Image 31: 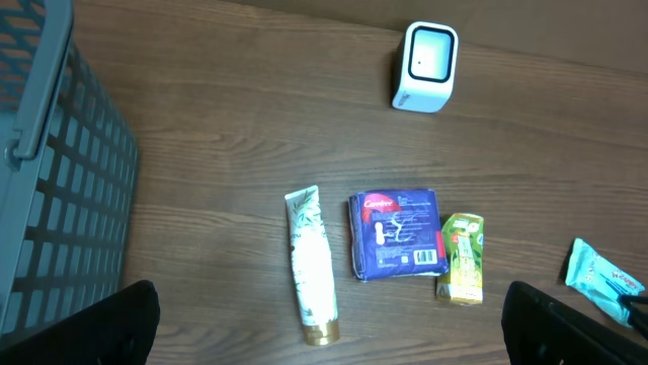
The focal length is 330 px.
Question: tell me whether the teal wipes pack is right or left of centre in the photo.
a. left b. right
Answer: b

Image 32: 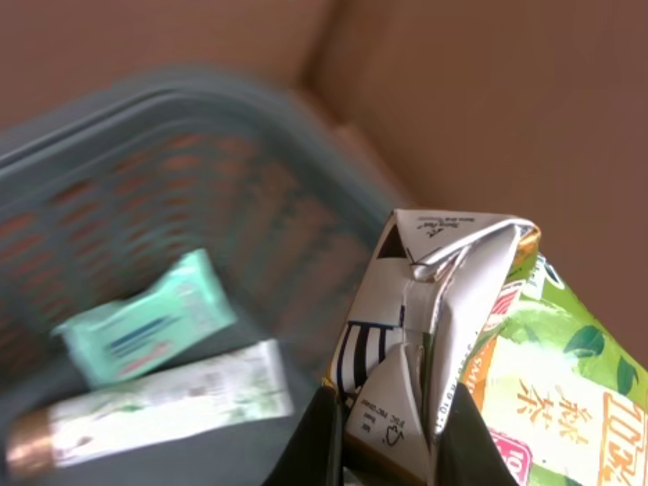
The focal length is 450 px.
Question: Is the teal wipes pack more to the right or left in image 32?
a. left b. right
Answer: a

